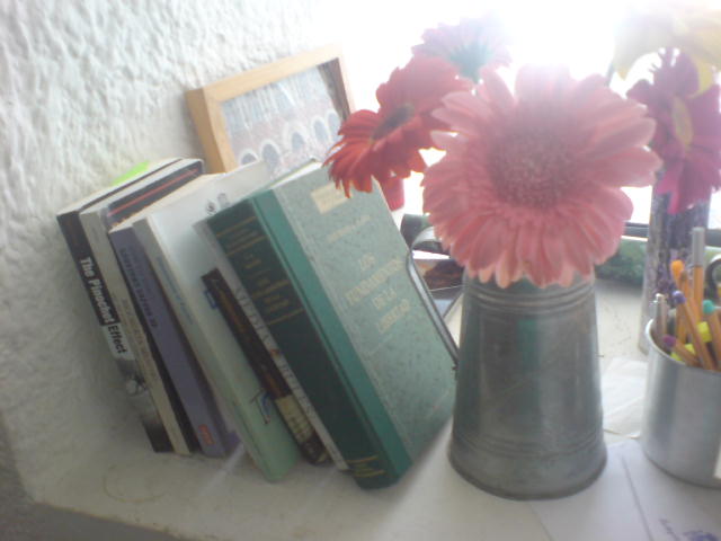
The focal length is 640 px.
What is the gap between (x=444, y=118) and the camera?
331 millimetres

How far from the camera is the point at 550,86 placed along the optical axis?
333mm

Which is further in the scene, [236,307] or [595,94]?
[236,307]

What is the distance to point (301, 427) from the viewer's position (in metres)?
0.53

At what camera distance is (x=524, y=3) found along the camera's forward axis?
58cm

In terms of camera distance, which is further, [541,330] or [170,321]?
[170,321]

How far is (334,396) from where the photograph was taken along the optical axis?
0.48m

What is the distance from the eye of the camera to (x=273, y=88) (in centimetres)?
82

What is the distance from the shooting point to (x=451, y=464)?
52 centimetres

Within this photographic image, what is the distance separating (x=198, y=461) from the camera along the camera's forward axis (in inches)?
22.3

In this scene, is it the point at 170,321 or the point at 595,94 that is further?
the point at 170,321

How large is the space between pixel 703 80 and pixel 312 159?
1.00 ft

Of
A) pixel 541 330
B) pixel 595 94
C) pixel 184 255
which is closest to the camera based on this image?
pixel 595 94

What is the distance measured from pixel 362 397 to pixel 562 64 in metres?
0.27

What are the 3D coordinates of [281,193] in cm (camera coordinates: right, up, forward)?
(-6, 6, 47)

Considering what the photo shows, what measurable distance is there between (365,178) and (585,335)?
0.19m

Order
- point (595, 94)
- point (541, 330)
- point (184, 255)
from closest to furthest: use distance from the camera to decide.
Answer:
point (595, 94), point (541, 330), point (184, 255)

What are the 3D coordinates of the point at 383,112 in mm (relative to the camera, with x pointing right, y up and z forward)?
(14, 98, 397)

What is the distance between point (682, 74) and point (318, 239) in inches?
10.4

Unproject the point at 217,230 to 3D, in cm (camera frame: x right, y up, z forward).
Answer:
(-10, 3, 46)

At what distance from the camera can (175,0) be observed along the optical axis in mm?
675

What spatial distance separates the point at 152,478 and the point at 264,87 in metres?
0.48

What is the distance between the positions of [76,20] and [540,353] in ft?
1.56
